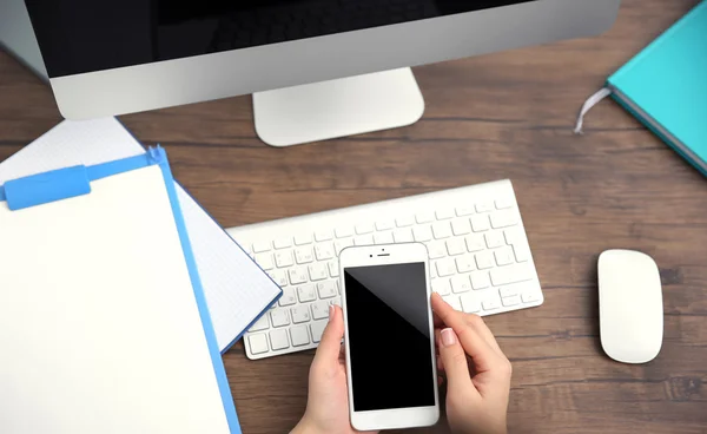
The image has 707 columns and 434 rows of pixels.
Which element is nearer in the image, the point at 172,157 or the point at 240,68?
the point at 240,68

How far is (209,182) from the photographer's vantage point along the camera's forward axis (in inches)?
31.8

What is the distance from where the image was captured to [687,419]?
720mm

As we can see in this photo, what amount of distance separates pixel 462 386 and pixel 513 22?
1.23 feet

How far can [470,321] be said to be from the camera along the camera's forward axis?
705 millimetres

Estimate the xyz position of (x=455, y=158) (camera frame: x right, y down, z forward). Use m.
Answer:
(0.12, -0.07, 0.83)

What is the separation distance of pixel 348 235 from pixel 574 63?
15.0 inches

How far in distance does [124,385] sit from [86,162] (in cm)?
26

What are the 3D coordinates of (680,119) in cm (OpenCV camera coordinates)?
(39, -12, 83)

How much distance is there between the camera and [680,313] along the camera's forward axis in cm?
76

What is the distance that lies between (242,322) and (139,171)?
0.64 ft

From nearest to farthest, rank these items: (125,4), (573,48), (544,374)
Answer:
(125,4) < (544,374) < (573,48)

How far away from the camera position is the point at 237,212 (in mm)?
793

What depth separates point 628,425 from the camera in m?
0.72

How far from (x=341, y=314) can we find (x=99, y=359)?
236 mm

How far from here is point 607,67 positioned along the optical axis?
0.88 m

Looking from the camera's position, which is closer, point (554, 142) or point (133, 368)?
point (133, 368)

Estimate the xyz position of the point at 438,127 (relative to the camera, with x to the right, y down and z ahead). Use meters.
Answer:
(0.10, -0.11, 0.85)

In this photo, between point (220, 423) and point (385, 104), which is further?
point (385, 104)

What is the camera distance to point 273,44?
677 mm

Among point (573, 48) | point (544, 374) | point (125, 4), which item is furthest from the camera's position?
point (573, 48)

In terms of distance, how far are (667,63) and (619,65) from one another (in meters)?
0.06

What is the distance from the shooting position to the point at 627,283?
75cm
